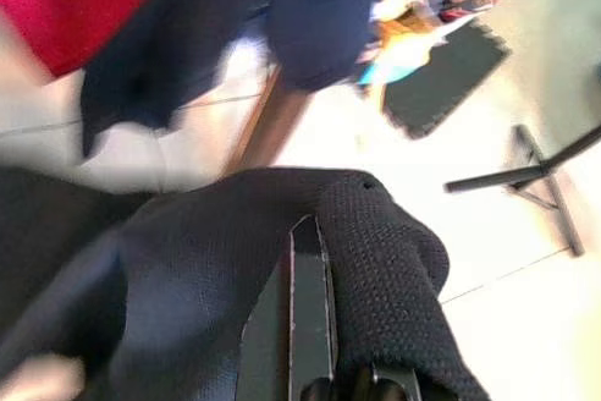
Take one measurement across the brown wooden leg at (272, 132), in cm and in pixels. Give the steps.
Actual size ≈ 5.9 cm
Opposite edges: (248, 120), (286, 140)
Apparent size = √((286 − 248)² + (140 − 120)²) = 43 px
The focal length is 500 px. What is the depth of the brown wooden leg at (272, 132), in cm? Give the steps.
Distance = focal length × actual size ÷ apparent size = 500 × 5.9 ÷ 43 = 68.6 cm
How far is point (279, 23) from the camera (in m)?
0.35
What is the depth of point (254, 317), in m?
0.07
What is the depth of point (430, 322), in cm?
6.9
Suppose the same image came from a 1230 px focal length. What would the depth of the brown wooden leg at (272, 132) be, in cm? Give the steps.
Distance = focal length × actual size ÷ apparent size = 1230 × 5.9 ÷ 43 = 168.8 cm
